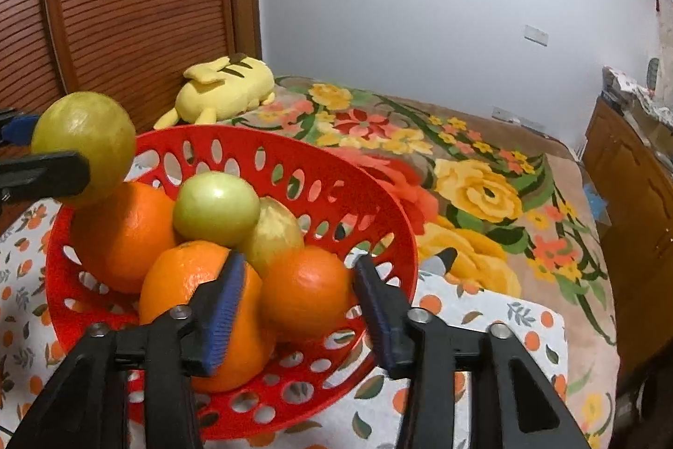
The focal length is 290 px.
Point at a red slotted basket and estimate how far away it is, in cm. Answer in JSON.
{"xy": [333, 192], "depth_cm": 23.0}
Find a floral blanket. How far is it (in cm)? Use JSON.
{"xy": [491, 189], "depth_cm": 73.3}
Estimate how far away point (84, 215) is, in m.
0.139
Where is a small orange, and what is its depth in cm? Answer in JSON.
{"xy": [118, 236], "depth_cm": 14.3}
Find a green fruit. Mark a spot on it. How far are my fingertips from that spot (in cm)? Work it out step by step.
Where the fingertips would meet: pixel (301, 263), depth ~ 12.9 cm
Green fruit: pixel (217, 206), depth ~ 16.2 cm
Ahead = object depth - fingertip depth = 16.2 - 12.9 = 3.3 cm
Right of the fingertips ~ -4.9 cm
Down from the fingertips ~ -2.4 cm
Straight-line distance = sqrt(ahead**2 + right**2 + down**2) = sqrt(3.3**2 + (-4.9)**2 + (-2.4)**2) = 6.4 cm
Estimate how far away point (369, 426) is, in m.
0.140
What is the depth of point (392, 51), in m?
1.714
